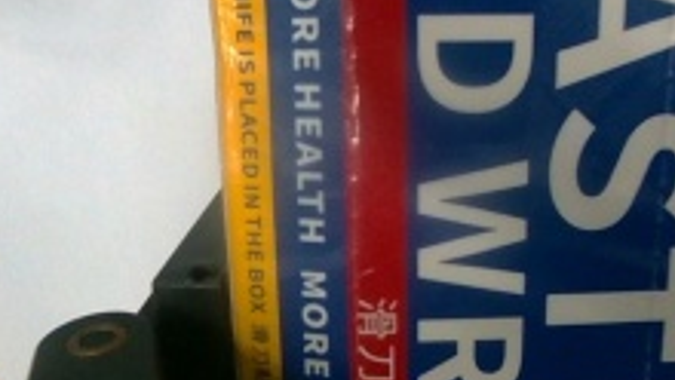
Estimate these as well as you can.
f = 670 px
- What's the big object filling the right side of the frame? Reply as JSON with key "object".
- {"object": "printed box"}
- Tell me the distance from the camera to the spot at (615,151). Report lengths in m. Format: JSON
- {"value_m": 0.054}
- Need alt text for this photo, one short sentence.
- Close-up of a blue, red and yellow printed box turned sideways, with a black gripper part at lower left.
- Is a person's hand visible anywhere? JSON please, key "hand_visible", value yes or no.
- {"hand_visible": "no"}
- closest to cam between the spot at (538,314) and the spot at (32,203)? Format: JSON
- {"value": "spot at (538,314)"}
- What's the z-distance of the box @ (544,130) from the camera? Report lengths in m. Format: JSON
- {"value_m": 0.054}
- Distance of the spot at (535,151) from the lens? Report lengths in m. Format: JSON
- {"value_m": 0.055}
